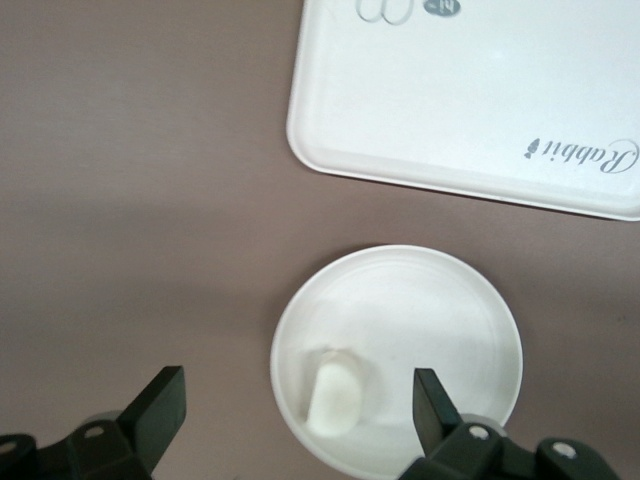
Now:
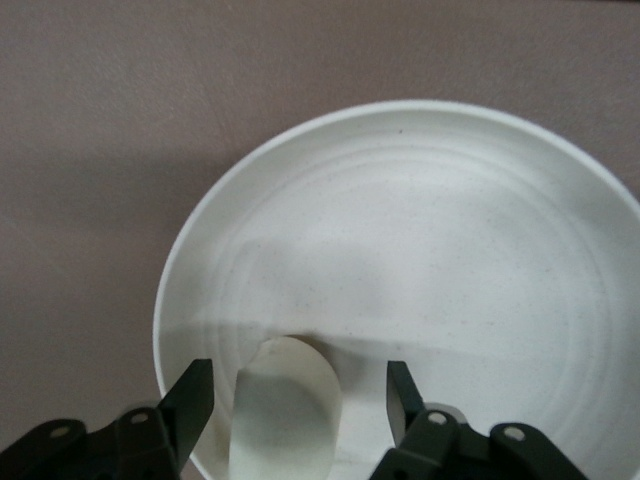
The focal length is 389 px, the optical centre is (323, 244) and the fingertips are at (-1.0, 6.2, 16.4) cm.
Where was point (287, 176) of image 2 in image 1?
[344, 271]
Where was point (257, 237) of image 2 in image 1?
[325, 298]
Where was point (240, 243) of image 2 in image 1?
[316, 301]
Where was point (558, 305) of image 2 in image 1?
[471, 337]
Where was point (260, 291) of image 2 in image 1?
[323, 325]
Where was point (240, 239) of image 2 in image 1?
[316, 299]
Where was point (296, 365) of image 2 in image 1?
[345, 364]
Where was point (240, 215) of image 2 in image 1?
[319, 288]
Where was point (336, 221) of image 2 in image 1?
[365, 292]
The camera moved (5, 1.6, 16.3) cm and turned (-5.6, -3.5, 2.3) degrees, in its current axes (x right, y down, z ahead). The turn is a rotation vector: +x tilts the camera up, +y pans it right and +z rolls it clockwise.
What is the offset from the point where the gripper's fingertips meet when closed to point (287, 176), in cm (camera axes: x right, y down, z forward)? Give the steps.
Same point in image 1: (344, 271)
Lens distortion: small
With the camera's turn undone = (344, 271) rotated by (5.6, 3.5, -2.3) degrees = (368, 232)
Parallax in x = 368 - 287 = 81 px
Pixels from centre = 368 - 323 = 45 px
Depth = (focal length * move right - pixels from centre * move ahead) / parallax = (389 * 5 - 45 * 16.3) / 81 = (1945 - 733.5) / 81 = 1211.5 / 81 = 15.0 cm
Right of the camera = (x - centre x) * depth / focal length = (287 - 323) * 15.0 / 389 = -1.4 cm
Down from the camera = (y - centre y) * depth / focal length = (176 - 244) * 15.0 / 389 = -2.6 cm
From the fingertips = (right, down, depth) - fingertips = (-1.4, -2.6, 15.0) - (-1.0, 6.2, 16.4) = (-0.4, -8.8, -1.4) cm
Would the fingertips close on that exact spot? no
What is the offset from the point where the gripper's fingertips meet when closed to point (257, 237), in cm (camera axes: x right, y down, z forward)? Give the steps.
Same point in image 1: (325, 298)
Lens distortion: small
With the camera's turn undone = (325, 298) rotated by (5.6, 3.5, -2.3) degrees = (350, 259)
Parallax in x = 350 - 257 = 93 px
Pixels from centre = 350 - 323 = 27 px
Depth = (focal length * move right - pixels from centre * move ahead) / parallax = (389 * 5 - 27 * 16.3) / 93 = (1945 - 440.1) / 93 = 1504.9 / 93 = 16.2 cm
Right of the camera = (x - centre x) * depth / focal length = (257 - 323) * 16.2 / 389 = -2.7 cm
Down from the camera = (y - centre y) * depth / focal length = (237 - 244) * 16.2 / 389 = -0.3 cm
From the fingertips = (right, down, depth) - fingertips = (-2.7, -0.3, 16.2) - (-1.0, 6.2, 16.4) = (-1.7, -6.5, -0.2) cm
Would the fingertips close on that exact spot? no
